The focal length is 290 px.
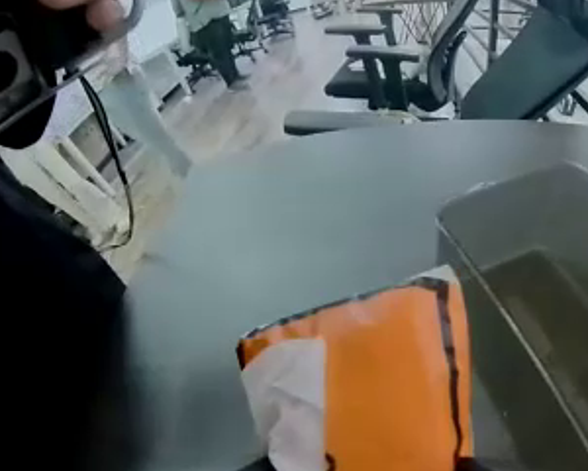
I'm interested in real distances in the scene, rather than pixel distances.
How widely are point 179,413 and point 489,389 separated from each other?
0.264 m

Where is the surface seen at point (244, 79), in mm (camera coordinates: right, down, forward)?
(-667, -1933, 3770)

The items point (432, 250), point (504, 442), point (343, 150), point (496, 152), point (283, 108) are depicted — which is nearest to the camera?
point (504, 442)

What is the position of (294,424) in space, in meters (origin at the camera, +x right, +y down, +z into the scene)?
(-0.002, 0.048, 0.067)

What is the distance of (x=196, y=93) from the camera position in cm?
401.8

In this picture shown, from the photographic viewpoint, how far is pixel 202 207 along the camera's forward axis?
1.403 ft

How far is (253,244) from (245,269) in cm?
3.4

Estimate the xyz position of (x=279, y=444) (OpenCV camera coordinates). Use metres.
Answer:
(-0.007, 0.054, 0.066)

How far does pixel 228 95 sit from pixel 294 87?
2.921 ft

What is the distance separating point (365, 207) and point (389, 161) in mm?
83

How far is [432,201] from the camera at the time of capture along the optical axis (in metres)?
0.296

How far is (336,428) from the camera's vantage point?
0.207 feet

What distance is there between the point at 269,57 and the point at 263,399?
4797 mm

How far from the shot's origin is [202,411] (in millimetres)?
231

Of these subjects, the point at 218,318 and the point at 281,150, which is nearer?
the point at 218,318

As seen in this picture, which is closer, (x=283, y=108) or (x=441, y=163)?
(x=441, y=163)

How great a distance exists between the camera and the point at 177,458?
0.693 feet

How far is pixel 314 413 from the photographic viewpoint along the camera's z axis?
0.218ft

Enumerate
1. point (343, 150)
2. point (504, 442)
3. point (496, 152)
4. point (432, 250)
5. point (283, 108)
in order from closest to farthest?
point (504, 442)
point (432, 250)
point (496, 152)
point (343, 150)
point (283, 108)

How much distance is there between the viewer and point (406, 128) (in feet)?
1.323

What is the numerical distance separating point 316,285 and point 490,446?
0.198m

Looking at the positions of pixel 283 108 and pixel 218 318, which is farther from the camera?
pixel 283 108

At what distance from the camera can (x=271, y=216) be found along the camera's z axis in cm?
36.1
